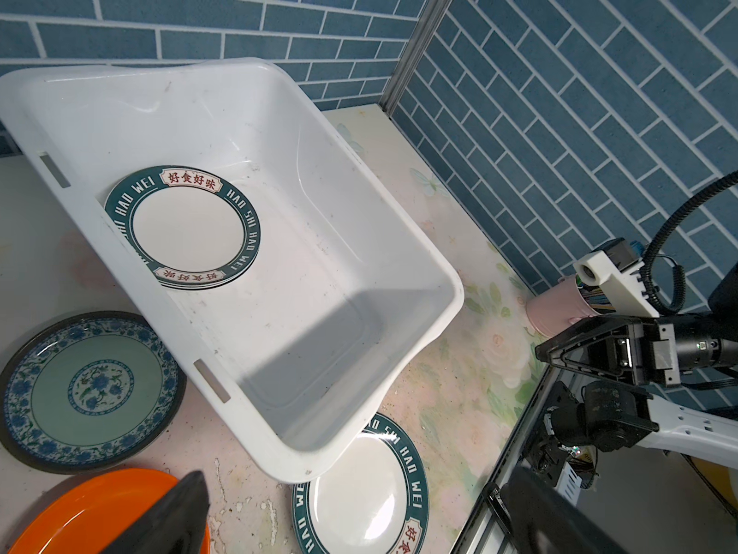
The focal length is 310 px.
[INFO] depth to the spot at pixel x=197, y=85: 393 millimeters
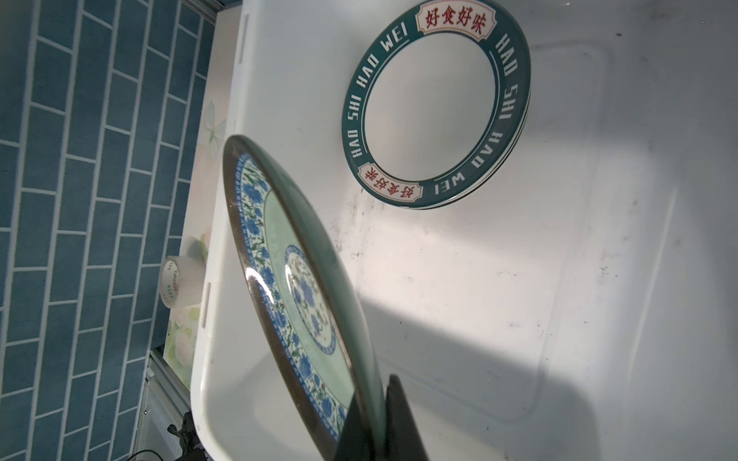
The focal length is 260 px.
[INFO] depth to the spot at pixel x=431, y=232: 269 millimeters
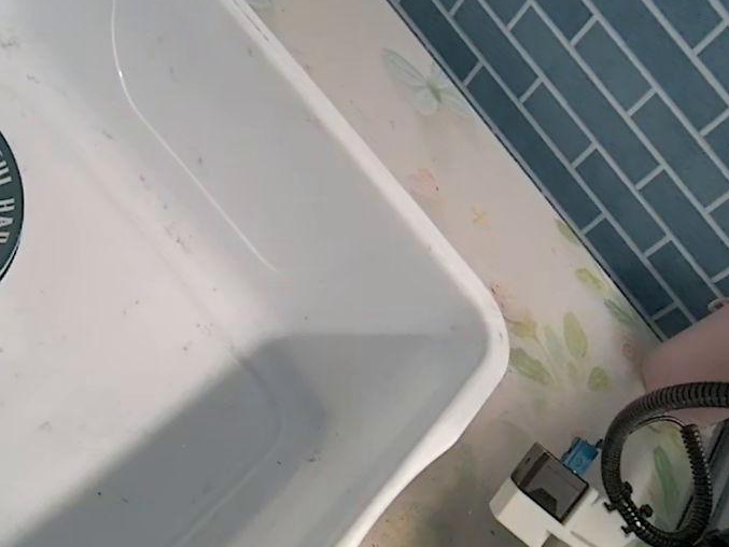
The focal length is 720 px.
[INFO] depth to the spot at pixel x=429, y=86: 789 millimeters
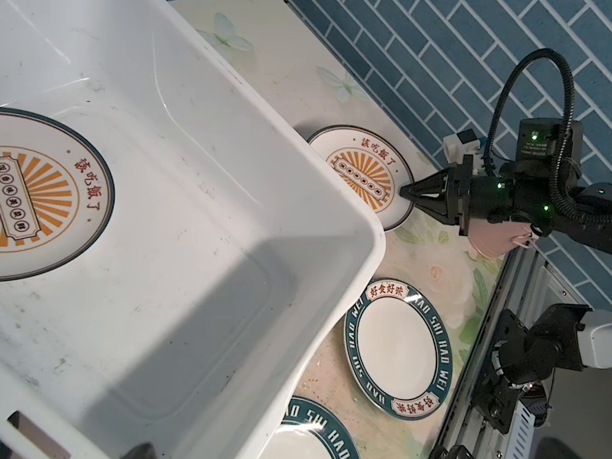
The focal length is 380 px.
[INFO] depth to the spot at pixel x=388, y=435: 464 millimeters
